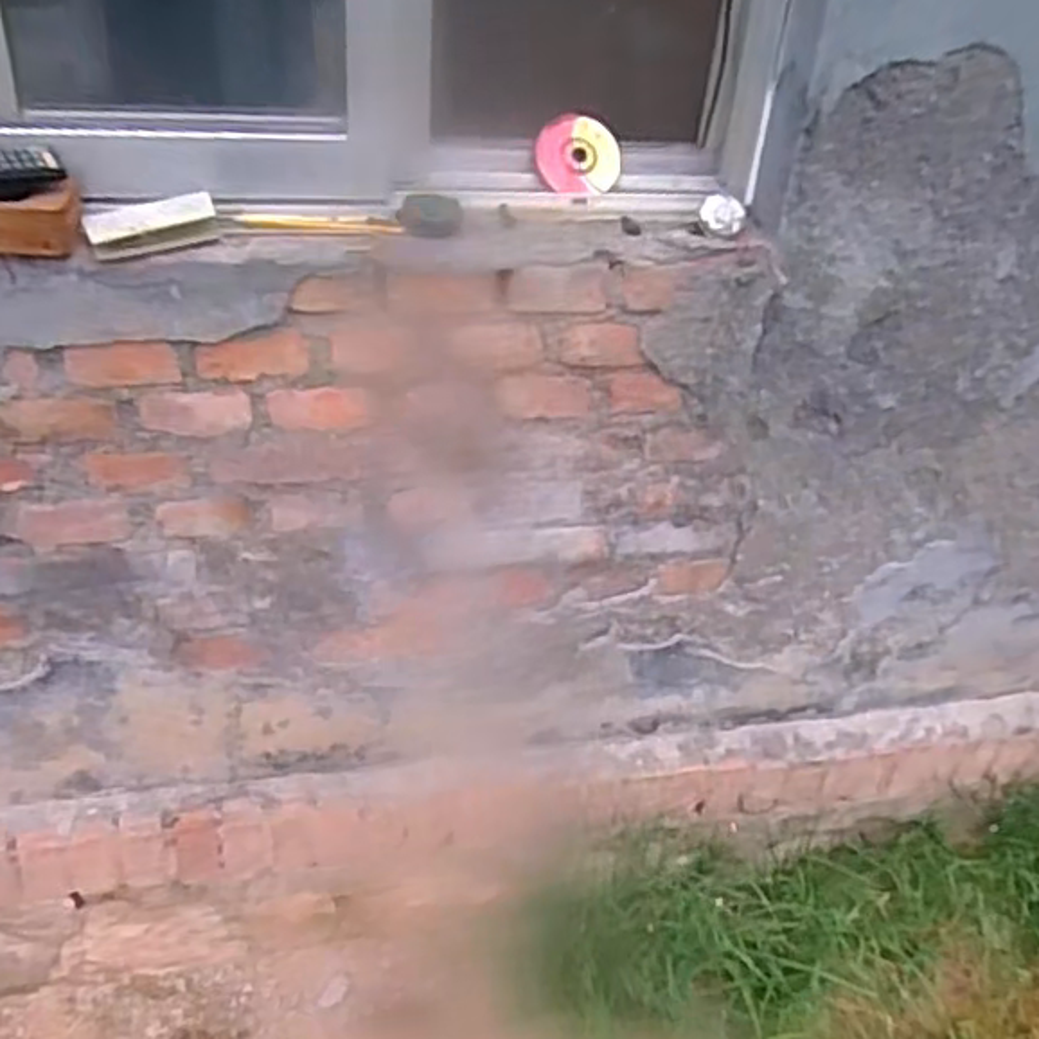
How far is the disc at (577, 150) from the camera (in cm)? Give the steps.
Endpoints: (533, 155), (621, 155)
Actual size ≈ 9.8 cm
Apparent size = 621 − 533 = 88 px
Focal length ≈ 1020 px
Depth = focal length × actual size / apparent size = 1020 × 9.8 / 88 = 113.6 cm
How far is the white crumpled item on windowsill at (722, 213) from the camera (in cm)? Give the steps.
Endpoints: (698, 215), (746, 215)
Actual size ≈ 5.2 cm
Apparent size = 746 − 698 = 48 px
Depth = focal length × actual size / apparent size = 1020 × 5.2 / 48 = 110.5 cm
